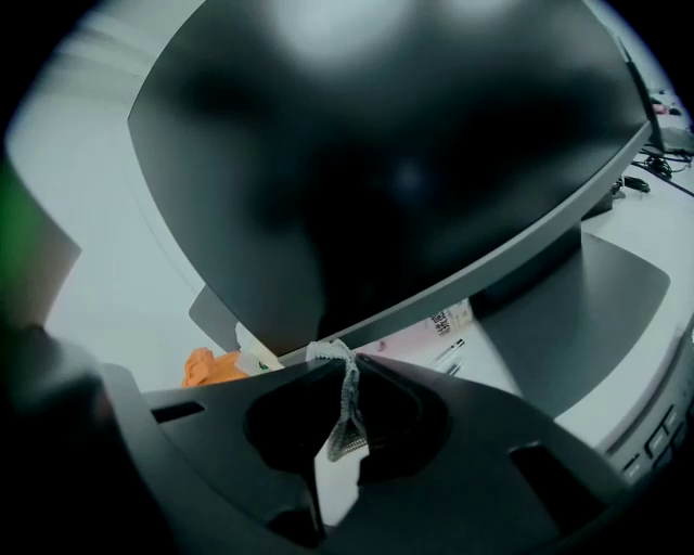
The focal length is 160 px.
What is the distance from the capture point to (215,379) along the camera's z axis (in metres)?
0.20

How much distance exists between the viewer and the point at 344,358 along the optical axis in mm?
100

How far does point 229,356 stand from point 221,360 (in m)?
0.02

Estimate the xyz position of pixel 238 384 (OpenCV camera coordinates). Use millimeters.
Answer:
(-58, 56, 66)

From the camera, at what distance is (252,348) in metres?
0.23

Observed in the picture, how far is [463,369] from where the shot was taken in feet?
0.46

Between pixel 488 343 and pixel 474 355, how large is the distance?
2.1 cm

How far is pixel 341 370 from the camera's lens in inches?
3.82

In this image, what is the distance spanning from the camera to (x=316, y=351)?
0.323ft

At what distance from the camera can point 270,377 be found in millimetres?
72

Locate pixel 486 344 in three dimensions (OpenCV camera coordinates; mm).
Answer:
(149, 75, 143)

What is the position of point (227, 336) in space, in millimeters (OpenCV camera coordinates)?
(-275, 135, 303)

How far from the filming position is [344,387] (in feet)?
0.32

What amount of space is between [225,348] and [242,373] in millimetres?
178

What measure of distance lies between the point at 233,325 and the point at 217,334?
7.9cm

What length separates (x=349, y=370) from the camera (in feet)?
0.33
